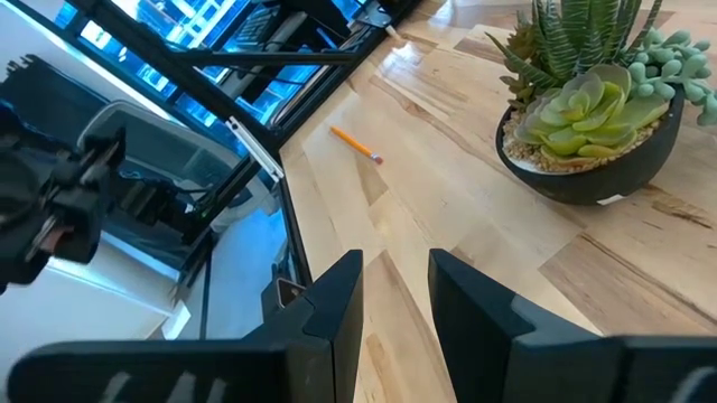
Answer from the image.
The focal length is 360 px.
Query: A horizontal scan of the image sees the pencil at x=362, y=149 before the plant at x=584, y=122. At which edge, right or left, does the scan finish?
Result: right
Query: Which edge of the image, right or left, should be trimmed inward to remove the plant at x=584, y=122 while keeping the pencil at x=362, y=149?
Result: right
